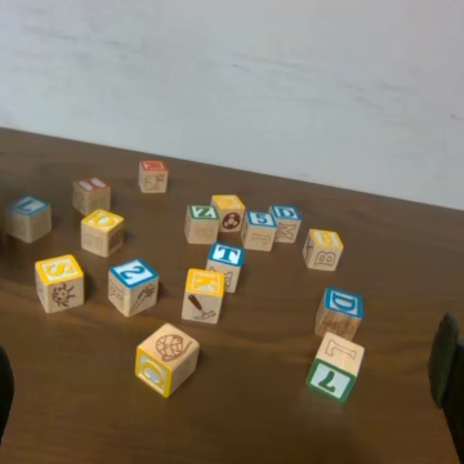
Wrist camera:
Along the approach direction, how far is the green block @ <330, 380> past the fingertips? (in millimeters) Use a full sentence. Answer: The along-axis distance from the fingertips to the green block @ <330, 380> works out to 152 millimeters.
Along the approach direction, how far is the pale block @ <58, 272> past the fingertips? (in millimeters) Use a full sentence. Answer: The along-axis distance from the fingertips to the pale block @ <58, 272> works out to 203 millimeters.
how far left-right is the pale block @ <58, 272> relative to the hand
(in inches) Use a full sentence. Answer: The lateral move that lines the hand up with the pale block @ <58, 272> is 4.9 inches left.
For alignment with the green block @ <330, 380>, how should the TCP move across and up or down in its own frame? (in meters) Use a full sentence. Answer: In the gripper's frame, pointing the fingers straight at the green block @ <330, 380> calls for a shift of 0.078 meters right and 0.147 meters down.
